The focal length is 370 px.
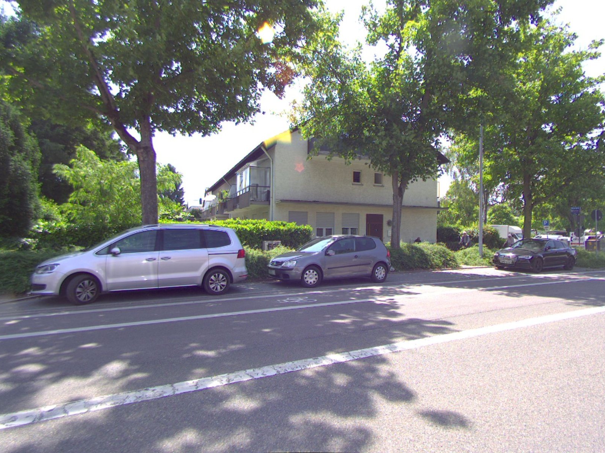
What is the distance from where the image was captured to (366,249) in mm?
11768

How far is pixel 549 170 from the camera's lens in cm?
2299

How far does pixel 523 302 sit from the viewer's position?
24.7 feet

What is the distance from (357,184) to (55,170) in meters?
16.3

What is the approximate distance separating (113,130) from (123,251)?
4875mm

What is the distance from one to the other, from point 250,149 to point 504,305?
64.6 feet

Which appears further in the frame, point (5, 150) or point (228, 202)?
point (228, 202)

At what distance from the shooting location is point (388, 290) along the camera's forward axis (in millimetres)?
9674

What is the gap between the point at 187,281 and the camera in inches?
354

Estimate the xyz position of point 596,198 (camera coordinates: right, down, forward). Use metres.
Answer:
(30.16, -2.73, 37.57)

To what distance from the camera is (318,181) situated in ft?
76.4

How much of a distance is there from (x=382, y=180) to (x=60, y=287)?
807 inches

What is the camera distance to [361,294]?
29.5 ft

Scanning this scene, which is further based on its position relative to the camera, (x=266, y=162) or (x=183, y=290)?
(x=266, y=162)

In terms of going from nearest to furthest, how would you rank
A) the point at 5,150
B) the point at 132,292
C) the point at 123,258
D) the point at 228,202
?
the point at 123,258 < the point at 132,292 < the point at 5,150 < the point at 228,202

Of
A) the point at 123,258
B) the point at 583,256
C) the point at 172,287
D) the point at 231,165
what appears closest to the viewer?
the point at 123,258

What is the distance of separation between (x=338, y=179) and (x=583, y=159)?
13.6 metres

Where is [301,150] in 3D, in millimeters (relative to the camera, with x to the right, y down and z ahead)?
(-54, -4485, 22907)

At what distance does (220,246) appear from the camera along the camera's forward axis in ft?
31.0

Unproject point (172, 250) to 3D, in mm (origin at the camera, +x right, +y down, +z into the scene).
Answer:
(-3058, 541, 8847)

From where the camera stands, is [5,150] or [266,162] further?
[266,162]

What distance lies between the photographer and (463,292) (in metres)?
9.27

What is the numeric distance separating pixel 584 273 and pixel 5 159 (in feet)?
69.7
